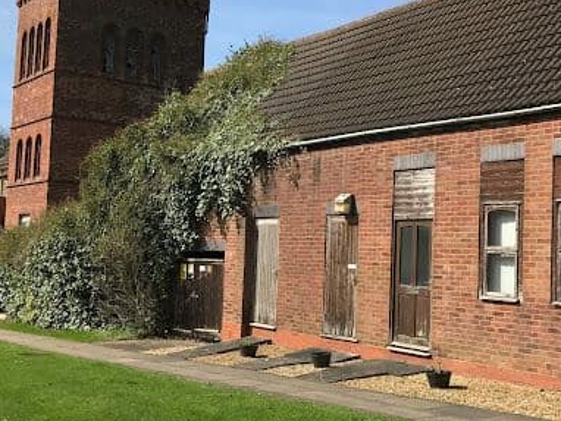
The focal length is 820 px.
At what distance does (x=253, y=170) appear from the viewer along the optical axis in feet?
61.3

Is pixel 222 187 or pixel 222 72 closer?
pixel 222 187

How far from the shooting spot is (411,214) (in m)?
14.7

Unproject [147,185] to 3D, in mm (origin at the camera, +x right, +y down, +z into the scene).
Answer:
(-3404, -641, 21280)

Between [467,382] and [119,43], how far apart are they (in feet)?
86.7

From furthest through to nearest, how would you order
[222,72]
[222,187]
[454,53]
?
[222,72], [222,187], [454,53]

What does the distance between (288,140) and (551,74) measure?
253 inches

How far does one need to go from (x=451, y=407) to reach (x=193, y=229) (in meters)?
10.7

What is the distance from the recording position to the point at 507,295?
12.9 m

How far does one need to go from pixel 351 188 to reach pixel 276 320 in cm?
364

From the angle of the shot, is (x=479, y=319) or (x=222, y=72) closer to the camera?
(x=479, y=319)

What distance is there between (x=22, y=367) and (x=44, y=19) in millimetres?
23951

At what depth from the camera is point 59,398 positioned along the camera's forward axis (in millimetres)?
11633

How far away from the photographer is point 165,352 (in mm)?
17555

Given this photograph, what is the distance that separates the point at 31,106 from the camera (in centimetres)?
3557

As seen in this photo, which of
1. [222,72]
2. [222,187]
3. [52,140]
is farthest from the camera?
[52,140]

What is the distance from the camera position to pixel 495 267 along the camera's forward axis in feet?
43.4

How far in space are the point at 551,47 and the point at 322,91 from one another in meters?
6.38

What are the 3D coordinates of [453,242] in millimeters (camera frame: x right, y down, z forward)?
(2915, 546, 13836)

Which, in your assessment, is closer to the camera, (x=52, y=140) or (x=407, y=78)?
(x=407, y=78)

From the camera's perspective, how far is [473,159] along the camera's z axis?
44.6ft

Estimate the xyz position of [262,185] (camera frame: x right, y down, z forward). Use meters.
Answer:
(-0.41, -0.56, 18.54)

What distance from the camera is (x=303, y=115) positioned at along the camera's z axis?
18445mm
